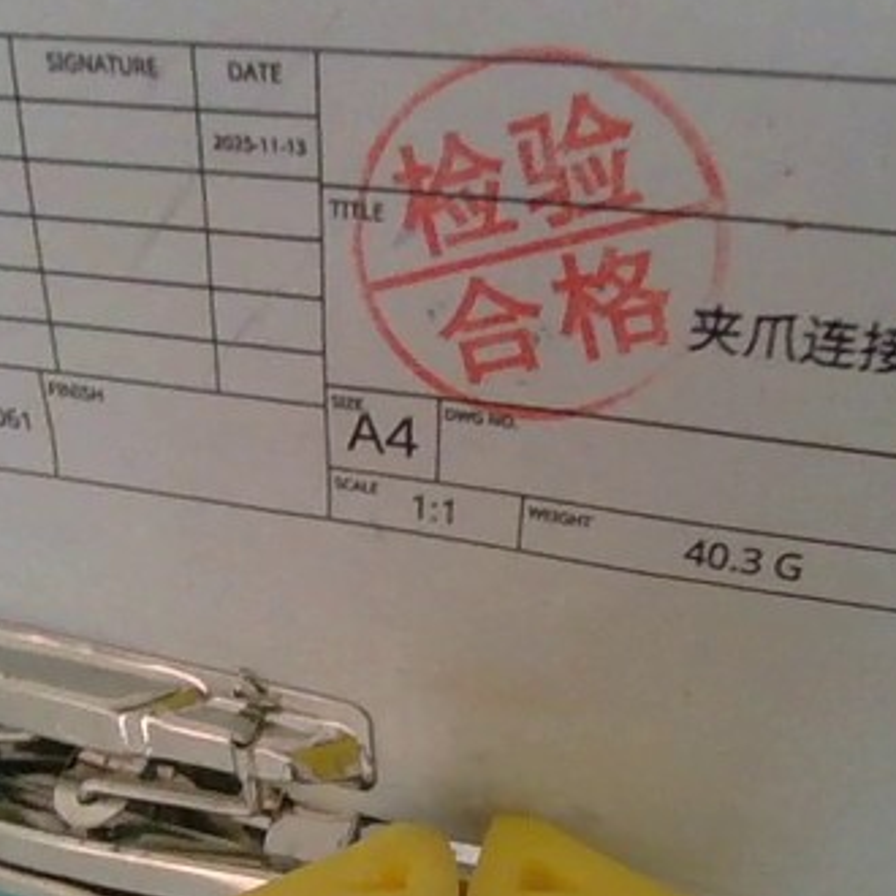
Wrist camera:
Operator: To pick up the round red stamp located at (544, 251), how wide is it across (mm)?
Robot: The round red stamp located at (544, 251) measures 26 millimeters across.
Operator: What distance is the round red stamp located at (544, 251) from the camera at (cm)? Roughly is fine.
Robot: The range from the camera to the round red stamp located at (544, 251) is 7 centimeters.
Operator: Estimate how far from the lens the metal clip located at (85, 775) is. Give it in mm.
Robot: Along the camera's viewing axis, the metal clip located at (85, 775) is 107 millimeters out.
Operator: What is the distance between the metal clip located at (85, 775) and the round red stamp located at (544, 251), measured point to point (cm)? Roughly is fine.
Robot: The estimated distance from the round red stamp located at (544, 251) to the metal clip located at (85, 775) is 7 centimeters.
